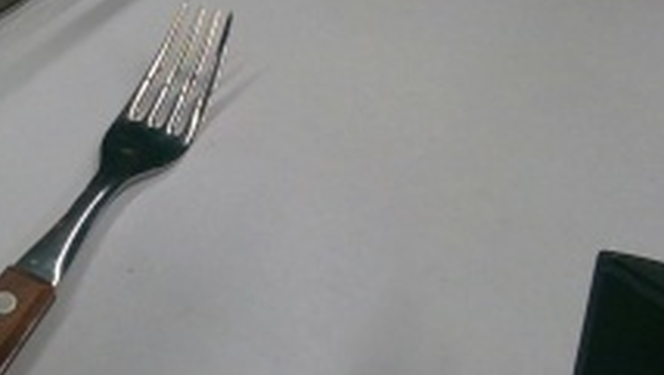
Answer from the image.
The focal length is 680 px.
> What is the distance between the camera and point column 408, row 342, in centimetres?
Looks like 16.6 centimetres.
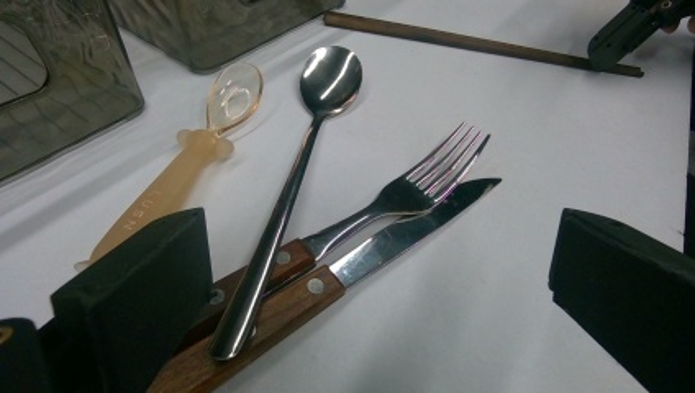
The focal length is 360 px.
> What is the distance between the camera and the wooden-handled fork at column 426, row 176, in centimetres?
Looks like 18.2 centimetres.
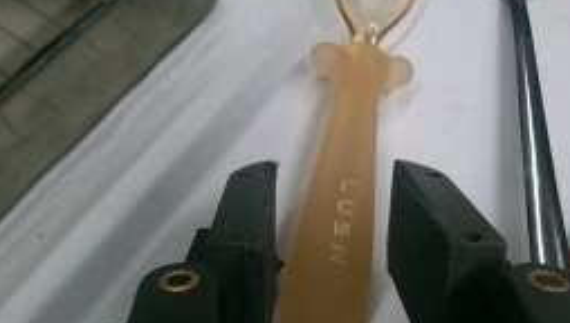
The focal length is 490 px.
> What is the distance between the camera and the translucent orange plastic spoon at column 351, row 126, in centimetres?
Looks like 10.3 centimetres.
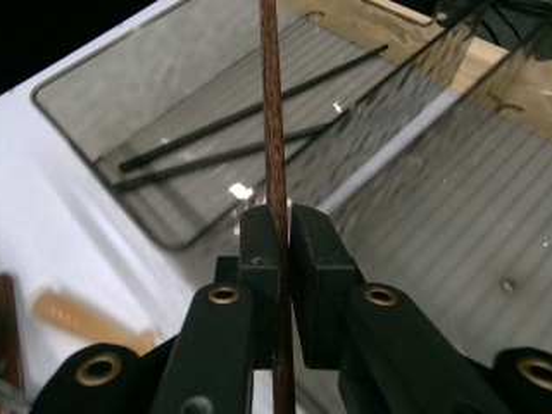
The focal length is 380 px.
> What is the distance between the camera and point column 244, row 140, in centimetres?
Looks like 28.4 centimetres.
